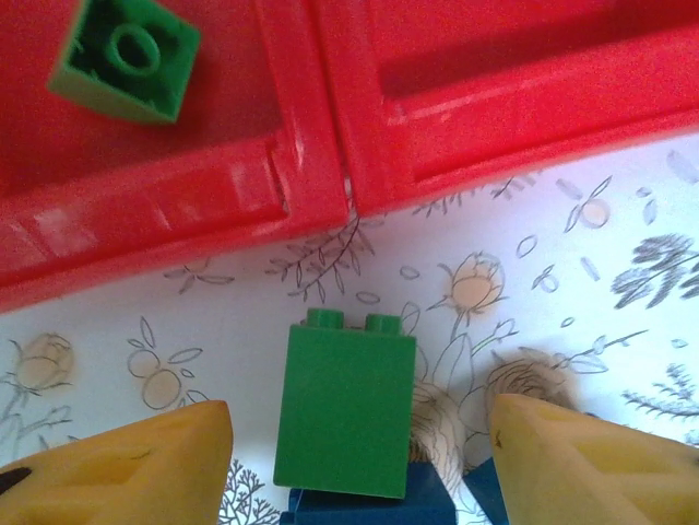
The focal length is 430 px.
Q: The surface at column 359, row 318 or the blue brick @ column 360, row 509, farther from camera?
A: the surface at column 359, row 318
Q: The surface at column 292, row 28 or the surface at column 671, row 63, farther from camera?
A: the surface at column 671, row 63
Q: The surface at column 85, row 362 or the surface at column 263, row 226, farther from camera?
A: the surface at column 85, row 362
Q: The surface at column 312, row 43 or the surface at column 11, row 276, farther from camera?
A: the surface at column 11, row 276
Q: how far apart the surface at column 263, row 226 and the blue brick @ column 360, row 509
A: 0.072 m
Q: Using depth, how far is the surface at column 312, row 43 from the surface at column 11, row 276?
A: 0.092 m
